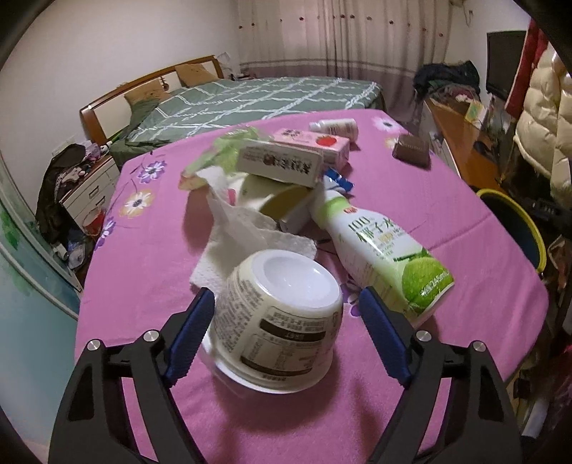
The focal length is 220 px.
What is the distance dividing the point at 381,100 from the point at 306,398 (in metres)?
2.231

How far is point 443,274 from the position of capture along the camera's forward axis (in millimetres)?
124

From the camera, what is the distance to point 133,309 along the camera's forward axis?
0.187m

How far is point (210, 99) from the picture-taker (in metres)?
1.692

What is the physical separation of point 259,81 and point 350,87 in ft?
3.613

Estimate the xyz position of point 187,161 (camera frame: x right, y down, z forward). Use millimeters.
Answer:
(-183, -142, 374)

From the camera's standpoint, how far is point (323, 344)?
0.343 feet

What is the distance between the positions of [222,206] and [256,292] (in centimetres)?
11.2

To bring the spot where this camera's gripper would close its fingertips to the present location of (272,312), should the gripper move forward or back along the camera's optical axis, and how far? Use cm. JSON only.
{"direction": "back", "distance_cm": 3.3}

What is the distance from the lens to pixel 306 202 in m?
0.215

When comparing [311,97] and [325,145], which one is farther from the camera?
[311,97]

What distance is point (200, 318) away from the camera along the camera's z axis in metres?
0.091

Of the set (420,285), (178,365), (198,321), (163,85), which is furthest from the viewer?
(163,85)

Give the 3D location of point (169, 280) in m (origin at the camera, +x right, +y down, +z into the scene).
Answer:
(-0.122, 0.048, 0.210)

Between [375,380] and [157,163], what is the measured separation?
1.611 feet

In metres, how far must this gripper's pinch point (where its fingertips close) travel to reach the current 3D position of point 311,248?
0.060

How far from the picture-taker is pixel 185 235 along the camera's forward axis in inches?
9.92

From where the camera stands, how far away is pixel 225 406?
0.127 metres

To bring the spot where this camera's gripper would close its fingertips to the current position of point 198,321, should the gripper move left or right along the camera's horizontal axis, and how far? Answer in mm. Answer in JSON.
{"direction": "left", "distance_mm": 38}

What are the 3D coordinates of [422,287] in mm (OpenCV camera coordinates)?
(92, 34, 122)

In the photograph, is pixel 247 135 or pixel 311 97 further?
pixel 311 97

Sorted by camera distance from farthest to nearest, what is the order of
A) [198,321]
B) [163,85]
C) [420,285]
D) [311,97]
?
[163,85], [311,97], [420,285], [198,321]

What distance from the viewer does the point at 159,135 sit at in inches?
44.35

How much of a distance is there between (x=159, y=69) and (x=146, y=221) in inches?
102.62

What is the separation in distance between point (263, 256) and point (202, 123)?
1.268 metres

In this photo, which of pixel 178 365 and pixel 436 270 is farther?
pixel 436 270

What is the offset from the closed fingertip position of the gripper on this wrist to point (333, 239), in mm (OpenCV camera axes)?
(46, -31, 68)
